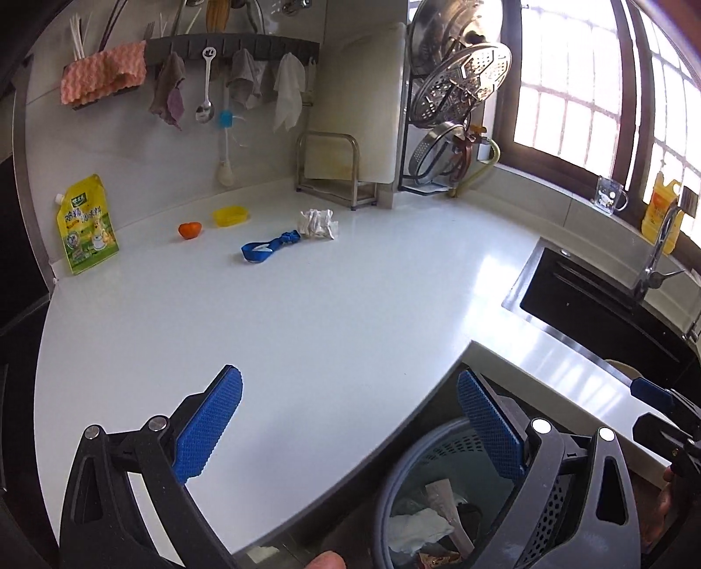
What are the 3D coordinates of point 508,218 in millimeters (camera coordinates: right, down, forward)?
(466, -220, 675)

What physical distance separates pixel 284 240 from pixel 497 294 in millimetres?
336

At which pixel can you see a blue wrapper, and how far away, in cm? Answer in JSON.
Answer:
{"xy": [267, 247], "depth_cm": 39.9}

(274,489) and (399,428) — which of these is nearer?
(274,489)

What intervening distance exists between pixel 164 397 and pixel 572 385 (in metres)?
0.422

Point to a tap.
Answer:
(657, 254)

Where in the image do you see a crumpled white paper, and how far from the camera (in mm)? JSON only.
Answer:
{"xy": [317, 223], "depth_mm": 430}

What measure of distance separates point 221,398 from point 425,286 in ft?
1.017

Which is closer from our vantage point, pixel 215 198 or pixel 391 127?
pixel 391 127

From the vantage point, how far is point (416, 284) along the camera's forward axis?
35.8 centimetres

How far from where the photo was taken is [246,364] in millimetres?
232

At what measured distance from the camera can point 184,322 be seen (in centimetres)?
26.7

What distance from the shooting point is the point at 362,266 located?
385 mm

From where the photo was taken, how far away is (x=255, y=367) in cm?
23.1

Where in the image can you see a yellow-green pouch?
(86, 225)

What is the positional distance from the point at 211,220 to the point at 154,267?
0.196 meters

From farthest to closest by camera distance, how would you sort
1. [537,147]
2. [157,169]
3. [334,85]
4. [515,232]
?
1. [537,147]
2. [515,232]
3. [334,85]
4. [157,169]

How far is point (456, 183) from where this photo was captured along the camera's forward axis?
713 millimetres

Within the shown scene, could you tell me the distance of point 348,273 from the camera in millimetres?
368

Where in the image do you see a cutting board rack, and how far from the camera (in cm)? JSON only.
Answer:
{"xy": [355, 171], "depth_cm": 52.6}

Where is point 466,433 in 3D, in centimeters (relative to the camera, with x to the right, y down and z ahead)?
(14.1, 17.0, 27.1)

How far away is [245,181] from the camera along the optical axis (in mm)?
585
